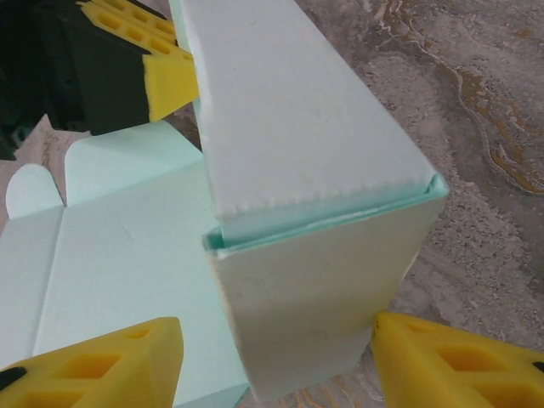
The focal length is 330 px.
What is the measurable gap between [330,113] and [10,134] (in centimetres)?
15.5

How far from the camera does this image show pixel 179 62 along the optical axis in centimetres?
16.1

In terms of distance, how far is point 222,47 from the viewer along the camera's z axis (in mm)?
90

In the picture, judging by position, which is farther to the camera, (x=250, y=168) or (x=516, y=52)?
(x=516, y=52)

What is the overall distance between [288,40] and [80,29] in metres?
0.099

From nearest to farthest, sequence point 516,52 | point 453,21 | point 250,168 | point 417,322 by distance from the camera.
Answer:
point 250,168 → point 417,322 → point 516,52 → point 453,21

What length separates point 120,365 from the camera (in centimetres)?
6.6

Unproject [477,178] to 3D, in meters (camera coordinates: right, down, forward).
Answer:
(0.102, -0.013, 0.164)

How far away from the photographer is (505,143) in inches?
6.51

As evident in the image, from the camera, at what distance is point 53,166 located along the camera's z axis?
0.306 m

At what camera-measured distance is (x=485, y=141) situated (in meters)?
0.169

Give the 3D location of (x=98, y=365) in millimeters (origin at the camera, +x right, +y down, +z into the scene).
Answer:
(-38, 35, 72)

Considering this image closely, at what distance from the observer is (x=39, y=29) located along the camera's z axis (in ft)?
0.465

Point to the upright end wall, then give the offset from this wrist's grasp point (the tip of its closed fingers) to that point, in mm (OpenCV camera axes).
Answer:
(314, 297), offset (8, -14, -17)

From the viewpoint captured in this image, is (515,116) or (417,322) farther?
(515,116)

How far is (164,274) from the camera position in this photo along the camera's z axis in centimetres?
17.0

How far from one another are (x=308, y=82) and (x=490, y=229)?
0.410ft

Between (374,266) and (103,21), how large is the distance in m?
0.162
